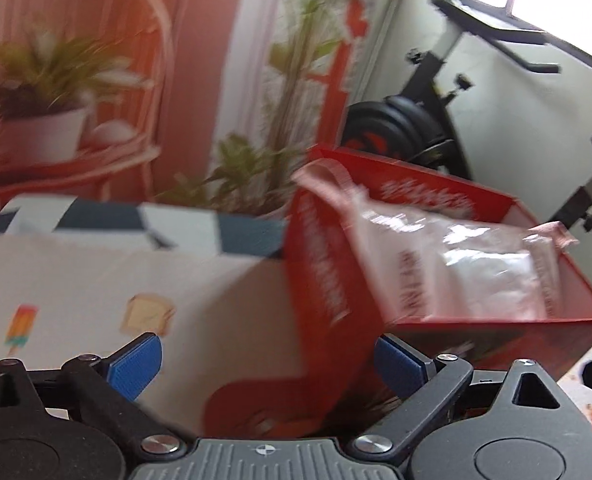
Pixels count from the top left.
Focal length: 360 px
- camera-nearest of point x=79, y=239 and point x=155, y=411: point x=155, y=411
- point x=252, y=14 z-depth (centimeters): 57
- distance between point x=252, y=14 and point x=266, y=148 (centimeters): 32
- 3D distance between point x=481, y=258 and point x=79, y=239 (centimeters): 41
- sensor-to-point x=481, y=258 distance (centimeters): 30
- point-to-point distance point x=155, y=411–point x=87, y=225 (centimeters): 24
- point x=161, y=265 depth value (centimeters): 35
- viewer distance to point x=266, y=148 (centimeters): 81
